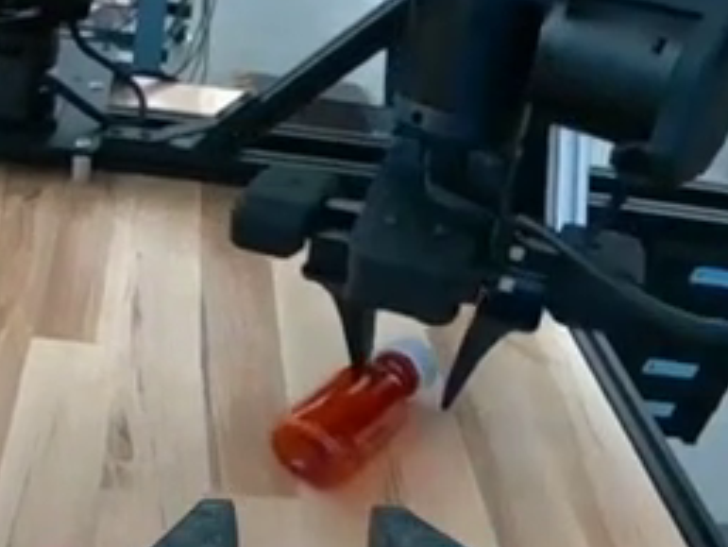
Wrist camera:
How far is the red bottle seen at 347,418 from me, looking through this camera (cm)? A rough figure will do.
44 cm

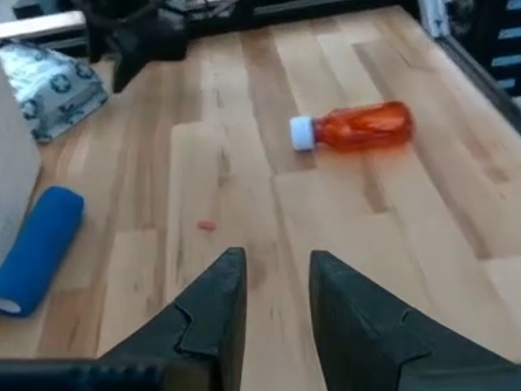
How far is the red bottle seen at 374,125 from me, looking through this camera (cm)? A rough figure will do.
40 cm

